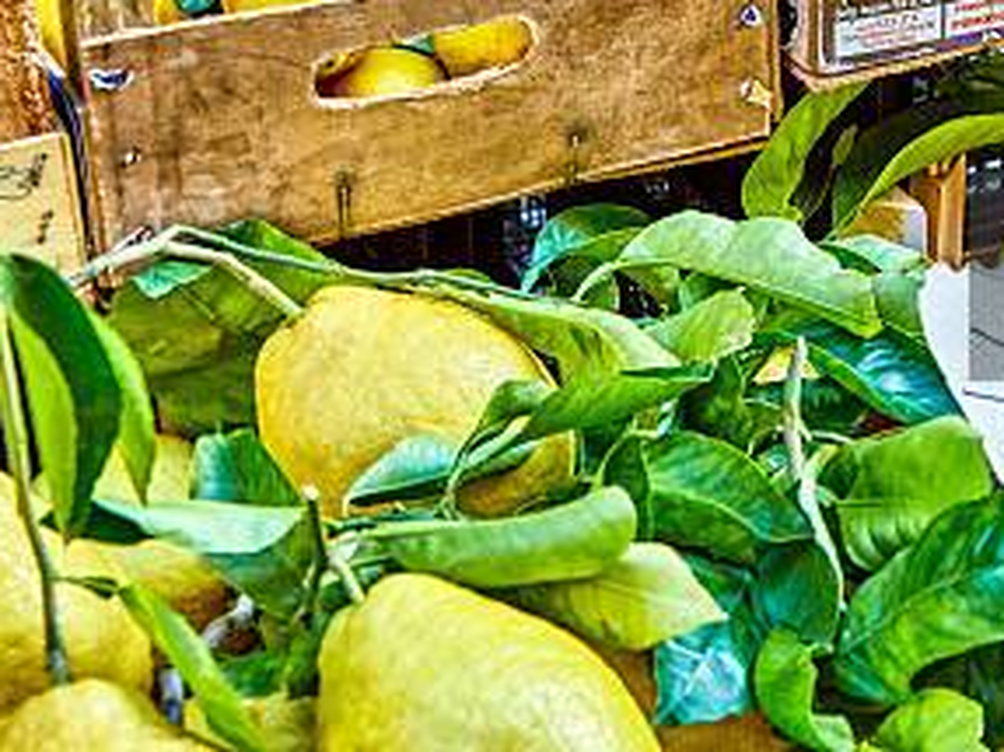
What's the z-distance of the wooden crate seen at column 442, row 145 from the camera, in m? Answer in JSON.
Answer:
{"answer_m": 1.6}
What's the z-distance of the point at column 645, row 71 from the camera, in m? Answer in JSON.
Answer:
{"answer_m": 1.6}
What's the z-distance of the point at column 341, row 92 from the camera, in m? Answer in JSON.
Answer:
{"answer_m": 1.6}
